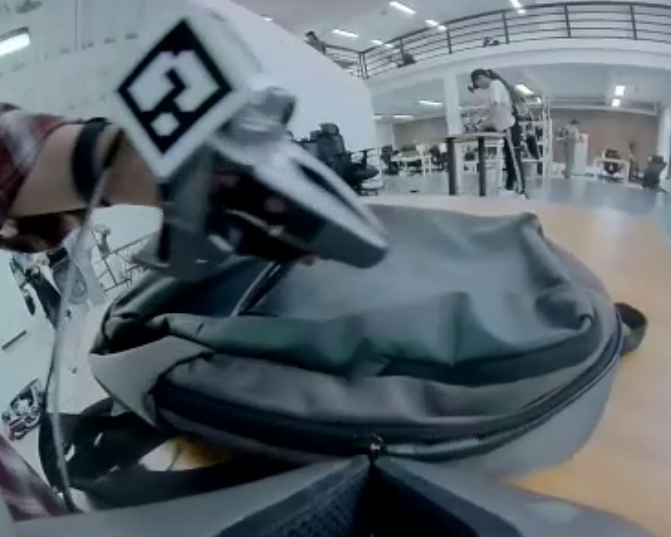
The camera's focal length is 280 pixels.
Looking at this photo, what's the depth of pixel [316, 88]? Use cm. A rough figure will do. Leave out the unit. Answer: 426
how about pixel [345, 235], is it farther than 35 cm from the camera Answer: No
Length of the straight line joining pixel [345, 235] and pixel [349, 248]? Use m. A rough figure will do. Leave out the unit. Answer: 0.01
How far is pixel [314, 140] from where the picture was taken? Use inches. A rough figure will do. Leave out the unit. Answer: 145
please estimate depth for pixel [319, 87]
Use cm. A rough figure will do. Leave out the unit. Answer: 432
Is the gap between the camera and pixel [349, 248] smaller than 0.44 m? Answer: Yes
